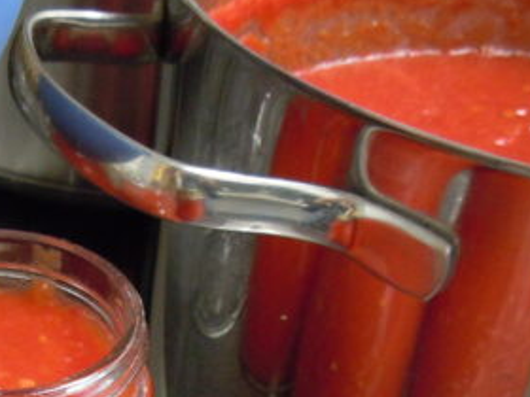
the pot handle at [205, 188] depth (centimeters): 39.0
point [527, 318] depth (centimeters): 39.5
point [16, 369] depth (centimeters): 40.9
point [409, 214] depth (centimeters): 39.0
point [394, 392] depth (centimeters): 42.9
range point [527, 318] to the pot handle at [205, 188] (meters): 0.076
